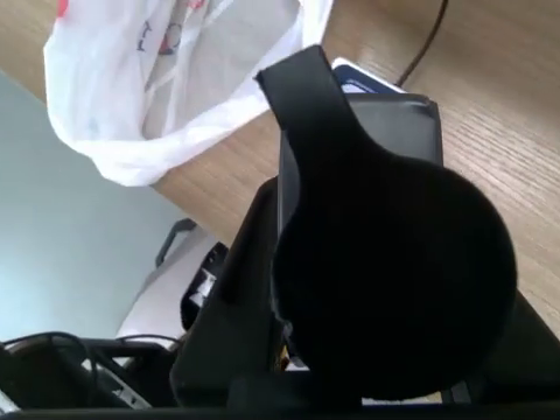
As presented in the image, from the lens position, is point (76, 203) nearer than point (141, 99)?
No

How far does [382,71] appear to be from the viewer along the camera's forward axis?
36.0cm

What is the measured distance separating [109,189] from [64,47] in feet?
3.564

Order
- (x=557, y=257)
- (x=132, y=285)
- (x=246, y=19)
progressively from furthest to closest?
(x=132, y=285) > (x=246, y=19) > (x=557, y=257)

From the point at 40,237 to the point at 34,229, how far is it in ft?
0.127

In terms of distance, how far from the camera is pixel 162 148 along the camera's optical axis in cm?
33.9

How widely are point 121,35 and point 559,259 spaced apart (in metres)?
0.455

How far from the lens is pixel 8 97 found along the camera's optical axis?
1482 millimetres

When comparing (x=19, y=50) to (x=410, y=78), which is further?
(x=19, y=50)

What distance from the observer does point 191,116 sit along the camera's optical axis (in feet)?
1.357

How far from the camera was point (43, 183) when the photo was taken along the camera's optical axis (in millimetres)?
1430

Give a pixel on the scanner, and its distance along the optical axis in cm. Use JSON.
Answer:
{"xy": [361, 79], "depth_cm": 30.9}

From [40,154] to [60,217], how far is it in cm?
24.3

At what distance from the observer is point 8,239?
1.471m

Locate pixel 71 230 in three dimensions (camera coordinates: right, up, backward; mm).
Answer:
(-726, -71, -1395)

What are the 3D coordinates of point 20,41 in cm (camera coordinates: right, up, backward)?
(-31.6, 20.7, -49.0)

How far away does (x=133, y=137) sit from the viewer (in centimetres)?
41.8

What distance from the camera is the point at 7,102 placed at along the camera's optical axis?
4.865 feet
